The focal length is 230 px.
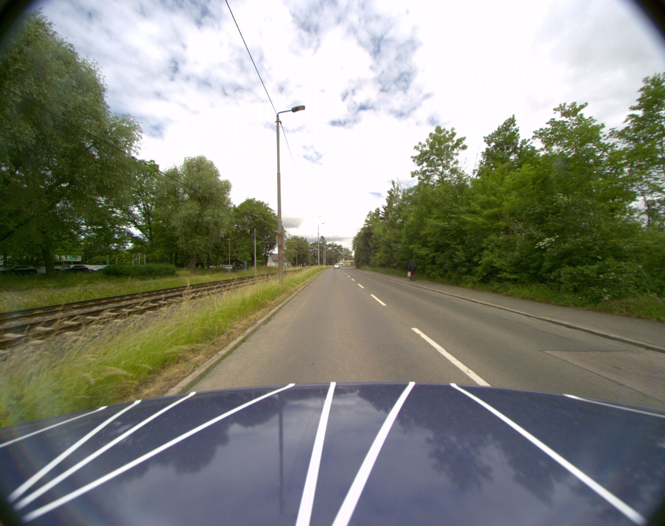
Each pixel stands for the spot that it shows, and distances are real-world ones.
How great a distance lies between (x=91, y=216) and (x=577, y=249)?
88.2 ft

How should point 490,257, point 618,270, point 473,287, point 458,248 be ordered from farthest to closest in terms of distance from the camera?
point 458,248 > point 473,287 > point 490,257 > point 618,270

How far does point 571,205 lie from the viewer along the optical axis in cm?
735

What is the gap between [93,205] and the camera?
1660cm

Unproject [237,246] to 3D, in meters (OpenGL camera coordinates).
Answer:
(-19.74, 3.91, -48.00)

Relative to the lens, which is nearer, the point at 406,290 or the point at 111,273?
the point at 406,290

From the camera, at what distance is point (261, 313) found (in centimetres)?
772

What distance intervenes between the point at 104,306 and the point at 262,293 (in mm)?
8313

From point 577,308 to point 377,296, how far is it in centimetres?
690

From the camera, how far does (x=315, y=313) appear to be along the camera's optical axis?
7919 millimetres

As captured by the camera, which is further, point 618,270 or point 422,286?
point 422,286

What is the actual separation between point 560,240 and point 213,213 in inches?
1454

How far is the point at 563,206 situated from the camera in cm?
767

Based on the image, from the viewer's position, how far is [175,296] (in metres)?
13.6

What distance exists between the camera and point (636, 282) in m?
6.48

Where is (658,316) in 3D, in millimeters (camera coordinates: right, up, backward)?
(7676, -1192, -5515)

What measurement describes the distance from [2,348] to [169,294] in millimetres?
9321

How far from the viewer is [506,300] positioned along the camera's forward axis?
9.30 meters

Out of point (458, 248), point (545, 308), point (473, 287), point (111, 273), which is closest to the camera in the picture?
point (545, 308)

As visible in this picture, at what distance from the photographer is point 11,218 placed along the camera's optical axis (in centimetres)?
1436

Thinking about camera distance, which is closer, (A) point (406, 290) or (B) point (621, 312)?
(B) point (621, 312)

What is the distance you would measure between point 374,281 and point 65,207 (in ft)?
74.8

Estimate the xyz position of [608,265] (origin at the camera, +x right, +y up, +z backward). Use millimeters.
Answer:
(7934, -1, -6747)
